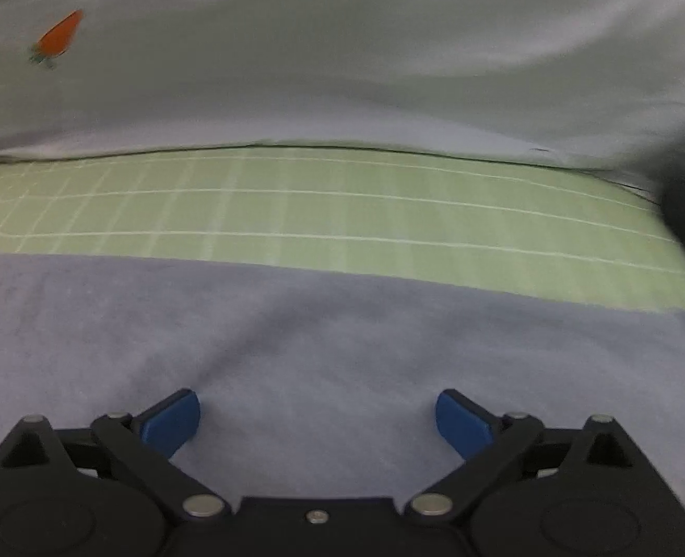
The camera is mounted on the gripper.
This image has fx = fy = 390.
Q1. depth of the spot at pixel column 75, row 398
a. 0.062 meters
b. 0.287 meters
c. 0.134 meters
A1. c.

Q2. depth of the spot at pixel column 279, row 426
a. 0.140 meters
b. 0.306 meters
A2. a.

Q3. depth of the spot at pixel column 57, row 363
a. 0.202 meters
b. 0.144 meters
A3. b.

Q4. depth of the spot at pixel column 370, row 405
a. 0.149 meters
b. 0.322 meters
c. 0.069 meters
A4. a.

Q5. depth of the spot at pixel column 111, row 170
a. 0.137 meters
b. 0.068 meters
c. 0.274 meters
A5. c.

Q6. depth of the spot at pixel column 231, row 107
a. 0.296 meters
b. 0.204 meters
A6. a.

